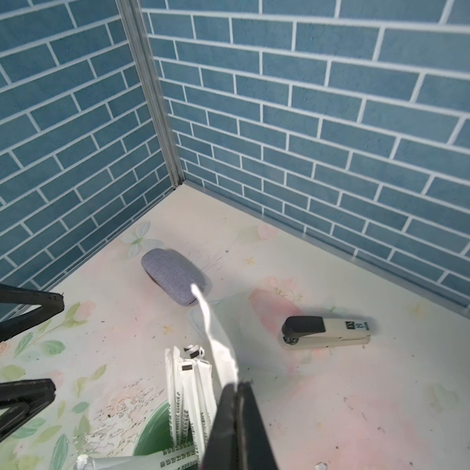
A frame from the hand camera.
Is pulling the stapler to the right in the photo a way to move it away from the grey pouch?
Yes
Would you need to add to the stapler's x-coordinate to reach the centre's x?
No
